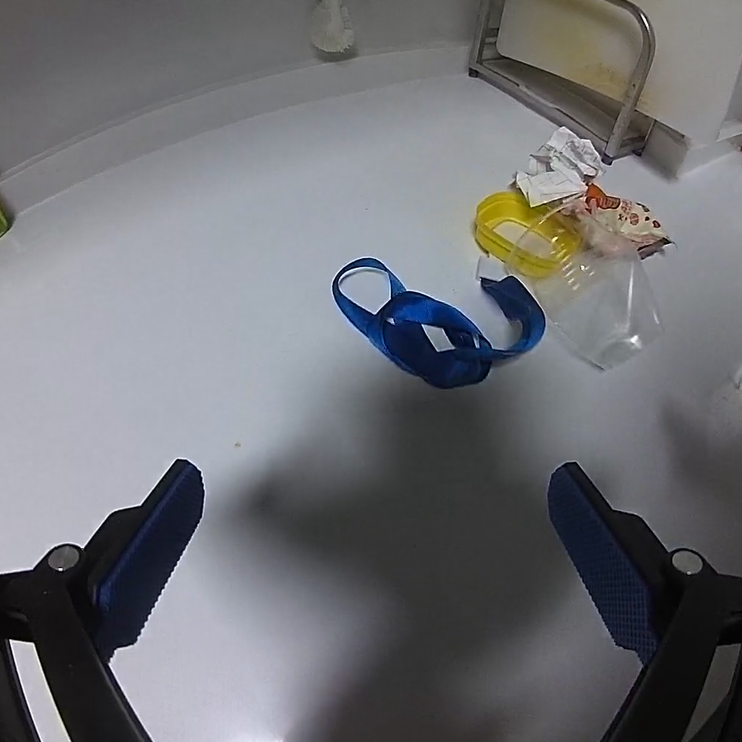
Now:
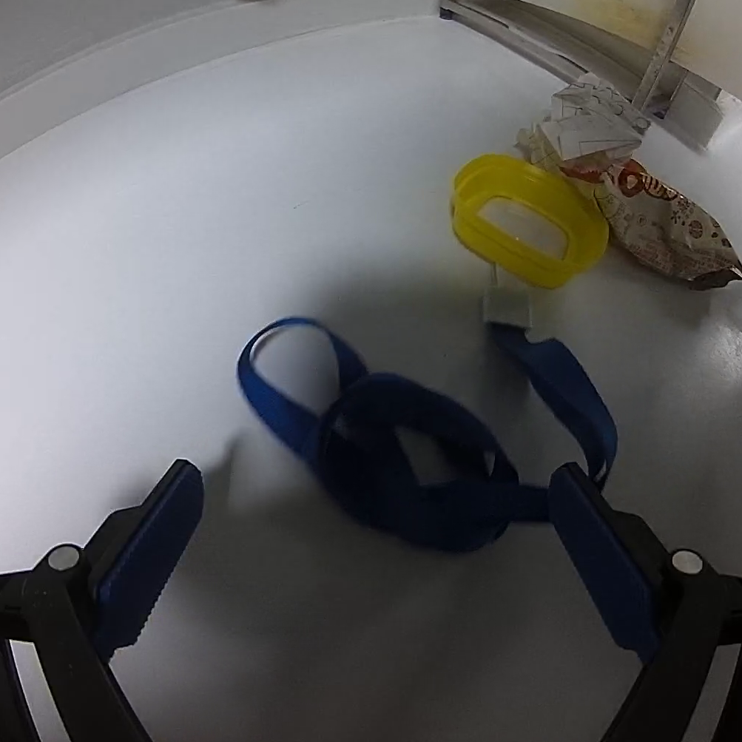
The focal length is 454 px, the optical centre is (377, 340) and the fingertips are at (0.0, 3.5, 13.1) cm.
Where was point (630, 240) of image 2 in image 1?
[595, 241]
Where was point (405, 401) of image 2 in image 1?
[427, 307]
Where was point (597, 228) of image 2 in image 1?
[572, 239]
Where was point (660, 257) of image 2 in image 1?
[615, 247]
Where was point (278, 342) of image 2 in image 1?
[354, 277]
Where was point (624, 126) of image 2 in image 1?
[583, 172]
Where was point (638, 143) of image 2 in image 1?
[594, 176]
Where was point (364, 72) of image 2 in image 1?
[411, 121]
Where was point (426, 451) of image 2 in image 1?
[439, 335]
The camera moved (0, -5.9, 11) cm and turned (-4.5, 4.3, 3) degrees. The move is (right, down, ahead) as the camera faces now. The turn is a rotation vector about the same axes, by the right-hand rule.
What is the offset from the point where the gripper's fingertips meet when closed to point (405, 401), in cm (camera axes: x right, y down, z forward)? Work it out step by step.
In image 1: (427, 307)
Lens distortion: small
With the camera's turn undone = (427, 307) rotated by (4.5, -4.3, -3) degrees = (390, 269)
Shift in y = 269 − 401 = -132 px
Pixels from centre = 269 − 340 = -71 px
Depth = (focal length × move down − pixels from centre × move ahead) ÷ shift = (454 × (-5.9) − (-71) × 11) ÷ (-132) = (-2678.6 − (-781)) ÷ (-132) = -1897.6 ÷ (-132) = 14.4 cm
Right of the camera = (x − centre x) × depth ÷ focal length = (405 − 377) × 14.4 ÷ 454 = 0.9 cm
Down from the camera = (y − centre y) × depth ÷ focal length = (401 − 340) × 14.4 ÷ 454 = 1.9 cm
From the fingertips = (right, down, depth) − fingertips = (0.9, 1.9, 14.4) − (0.0, 3.5, 13.1) = (0.9, -1.6, 1.3) cm
If I closed now, would that point be between the fingertips? no
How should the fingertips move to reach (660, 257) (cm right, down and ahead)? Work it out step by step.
In image 1: (615, 247)
Lens distortion: too large to triangulate
Estimated depth ≈ 19.4 cm
Right of the camera ≈ 14.3 cm
Down from the camera ≈ -4.2 cm
From the fingertips = (right, down, depth) − fingertips = (14.3, -4.2, 19.4) − (0.0, 3.5, 13.1) = (14.3, -7.7, 6.3) cm
If I closed now, would that point be between the fingertips? no
